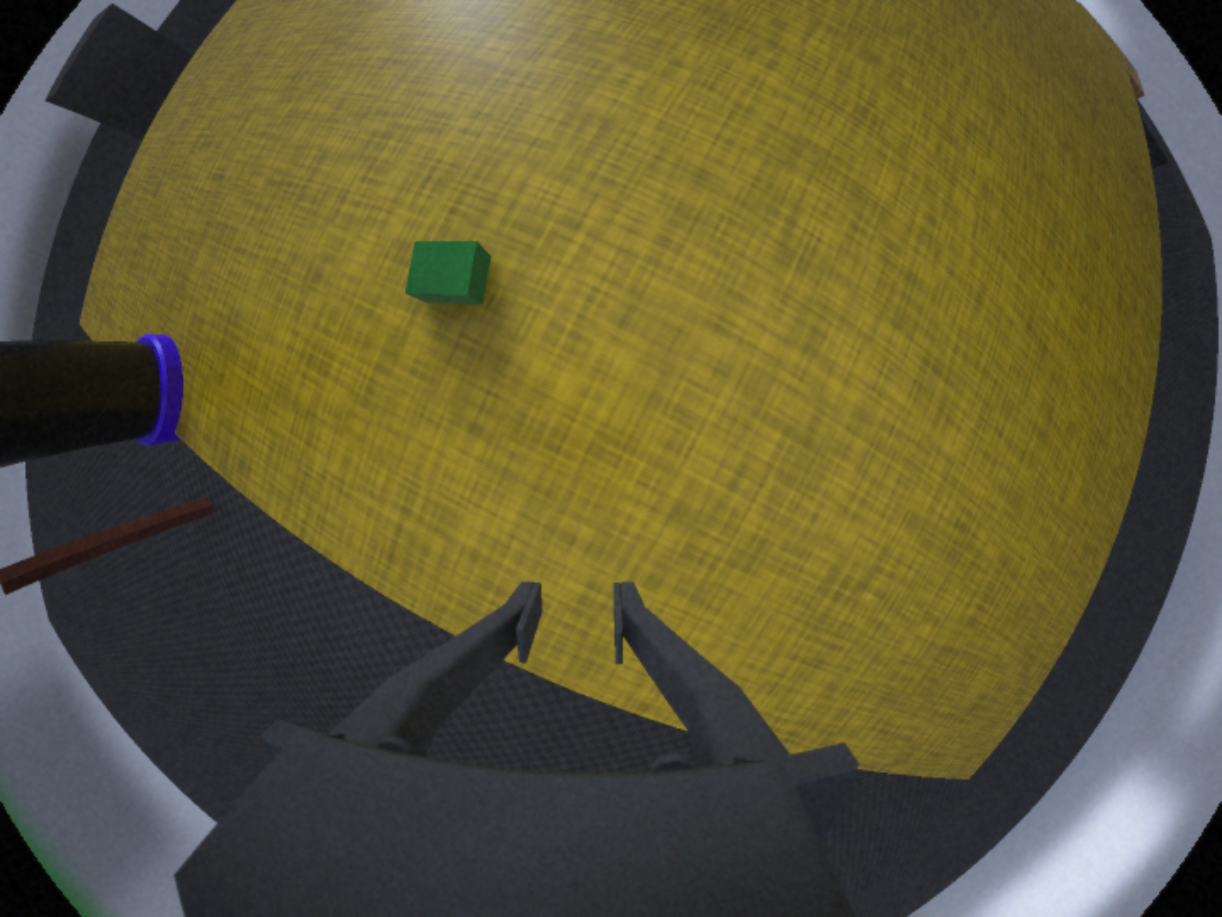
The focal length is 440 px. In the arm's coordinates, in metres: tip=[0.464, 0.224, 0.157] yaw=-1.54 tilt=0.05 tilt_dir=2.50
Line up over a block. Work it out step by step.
Block: at (448, 272)
Going straight down, the gripper lands at: (594, 517)
Offset right in the picture ≈ -0.065 m
Offset up in the picture ≈ 0.123 m
Picture right, in the arm's axes = (cos(yaw), sin(yaw)) = (cos(-1.54), sin(-1.54)) = (0.031, -1.000)
Picture up, in the arm's axes = (-sin(yaw), cos(yaw)) = (1.000, 0.031)
Move = offset right * picture right + offset up * picture up = -0.065 * (0.031, -1.000) + 0.123 * (1.000, 0.031) = (0.121, 0.069) m
Target = tip + move = (0.464, 0.224) + (0.121, 0.069) = (0.585, 0.293) m
Distance to move = sqrt(0.121^2 + 0.069^2) = 0.139 m
Already lined up (within 0.02 m)? 0.139 >= 0.02, so no
